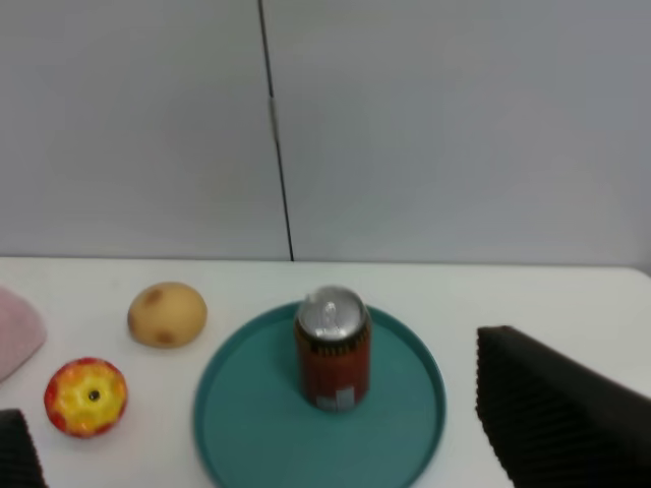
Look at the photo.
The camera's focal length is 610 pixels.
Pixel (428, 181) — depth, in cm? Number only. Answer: 56.7
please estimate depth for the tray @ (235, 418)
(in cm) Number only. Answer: 52.1
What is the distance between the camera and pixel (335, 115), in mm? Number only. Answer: 524
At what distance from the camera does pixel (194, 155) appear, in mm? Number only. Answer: 570
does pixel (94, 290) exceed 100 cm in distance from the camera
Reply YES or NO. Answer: NO
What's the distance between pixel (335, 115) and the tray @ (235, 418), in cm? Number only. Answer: 27.1
